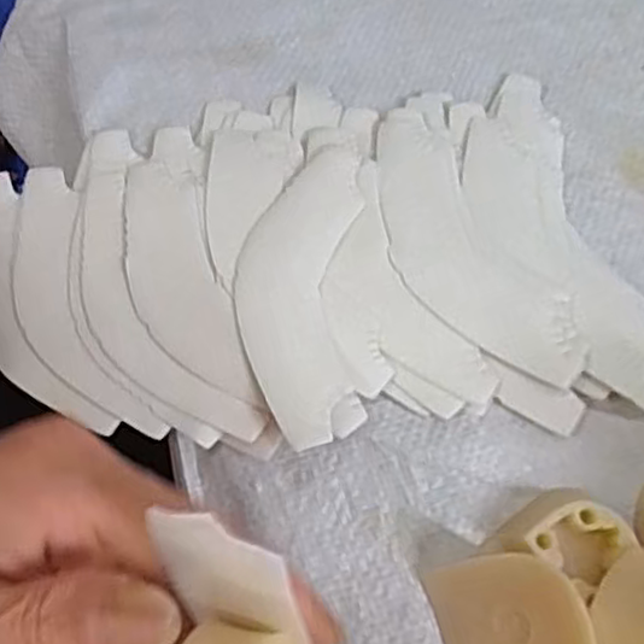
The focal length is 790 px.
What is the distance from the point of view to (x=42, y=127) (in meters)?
0.345

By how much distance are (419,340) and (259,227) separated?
0.233ft

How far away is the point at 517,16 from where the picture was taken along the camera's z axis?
365mm

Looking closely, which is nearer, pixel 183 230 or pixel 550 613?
pixel 550 613

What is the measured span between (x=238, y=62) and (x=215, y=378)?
0.142 metres

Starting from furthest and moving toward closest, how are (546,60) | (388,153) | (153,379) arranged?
(546,60), (388,153), (153,379)

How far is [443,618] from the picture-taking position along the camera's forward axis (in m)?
0.269

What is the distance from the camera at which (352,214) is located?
1.011 ft

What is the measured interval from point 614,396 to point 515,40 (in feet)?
0.531

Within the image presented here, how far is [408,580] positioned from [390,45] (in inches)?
8.58

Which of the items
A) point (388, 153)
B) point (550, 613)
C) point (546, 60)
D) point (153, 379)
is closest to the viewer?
point (550, 613)

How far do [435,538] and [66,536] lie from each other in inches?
5.73

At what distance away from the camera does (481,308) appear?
30.5cm

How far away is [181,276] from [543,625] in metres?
0.158

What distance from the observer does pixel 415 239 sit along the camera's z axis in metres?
0.311

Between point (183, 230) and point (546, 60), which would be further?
point (546, 60)

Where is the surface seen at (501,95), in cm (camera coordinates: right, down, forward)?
(7.5, -9.8, 34.7)

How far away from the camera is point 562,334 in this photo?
303mm

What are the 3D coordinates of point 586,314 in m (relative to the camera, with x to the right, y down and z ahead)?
(0.093, -0.005, 0.309)

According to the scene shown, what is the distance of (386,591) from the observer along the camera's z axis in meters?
0.277

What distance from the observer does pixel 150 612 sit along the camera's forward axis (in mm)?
161

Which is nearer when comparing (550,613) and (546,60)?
(550,613)

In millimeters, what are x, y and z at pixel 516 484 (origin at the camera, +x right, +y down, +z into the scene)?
(64, 53, 295)
